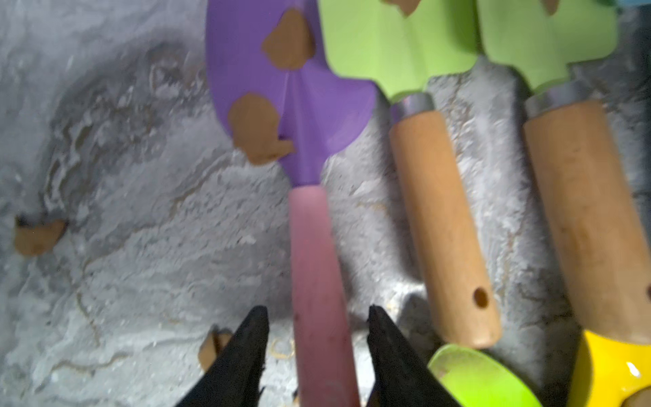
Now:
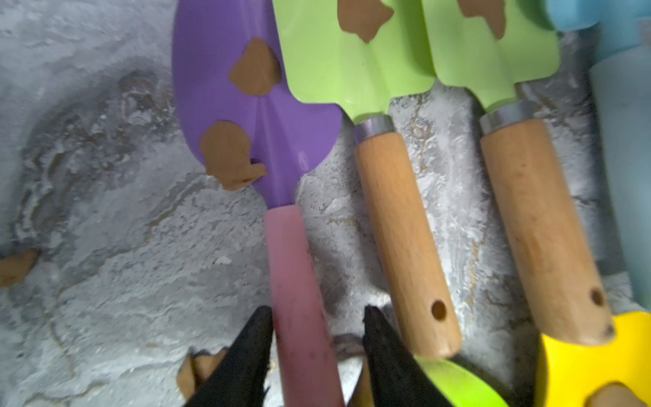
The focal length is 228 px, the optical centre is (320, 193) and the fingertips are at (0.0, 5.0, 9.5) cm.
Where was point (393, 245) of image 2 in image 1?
[432, 228]
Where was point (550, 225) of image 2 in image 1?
[604, 215]
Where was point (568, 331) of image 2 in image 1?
[618, 328]
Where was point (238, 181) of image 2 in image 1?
[264, 156]
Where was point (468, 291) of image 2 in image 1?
[500, 284]
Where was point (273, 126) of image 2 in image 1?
[303, 102]
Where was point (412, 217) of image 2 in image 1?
[454, 200]
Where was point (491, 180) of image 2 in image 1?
[533, 167]
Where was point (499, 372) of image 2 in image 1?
[529, 369]
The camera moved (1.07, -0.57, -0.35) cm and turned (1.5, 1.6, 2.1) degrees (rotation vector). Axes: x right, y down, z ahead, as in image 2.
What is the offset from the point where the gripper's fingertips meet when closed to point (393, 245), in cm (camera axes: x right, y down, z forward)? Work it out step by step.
Same point in image 1: (432, 228)
Lens distortion: small
With the camera's turn undone = (432, 228) rotated by (-1.5, -1.6, -2.1) degrees = (426, 230)
Disparity in x = 426 - 393 = 33 px
Pixels from centre = 426 - 320 = 106 px
Depth = (focal length · move right - pixels from centre · move ahead) / disparity = (228 · 1.07 - 106 · (-0.35)) / 33 = (243.96 - (-37.1)) / 33 = 281.06 / 33 = 8.5 cm
Right of the camera = (x - centre x) · depth / focal length = (393 - 320) · 8.5 / 228 = 2.7 cm
Down from the camera = (y - centre y) · depth / focal length = (245 - 193) · 8.5 / 228 = 1.9 cm
Offset = (right, down, depth) - fingertips = (2.7, 1.9, 8.5) - (0.0, 5.0, 9.5) = (2.7, -3.1, -1.0) cm
Would closing now pinch that exact spot? no
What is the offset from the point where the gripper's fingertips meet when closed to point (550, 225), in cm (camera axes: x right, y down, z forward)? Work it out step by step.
Same point in image 1: (604, 215)
Lens distortion: small
With the camera's turn undone = (604, 215) rotated by (-1.5, -1.6, -2.1) degrees = (590, 210)
Disparity in x = 590 - 550 = 40 px
Pixels from centre = 590 - 320 = 270 px
Depth = (focal length · move right - pixels from centre · move ahead) / disparity = (228 · 1.07 - 270 · (-0.35)) / 40 = (243.96 - (-94.5)) / 40 = 338.46 / 40 = 8.5 cm
Right of the camera = (x - centre x) · depth / focal length = (550 - 320) · 8.5 / 228 = 8.6 cm
Down from the camera = (y - centre y) · depth / focal length = (225 - 193) · 8.5 / 228 = 1.2 cm
Offset = (right, down, depth) - fingertips = (8.6, 1.2, 8.5) - (0.0, 5.0, 9.5) = (8.6, -3.8, -1.0) cm
Would closing now pinch that exact spot? no
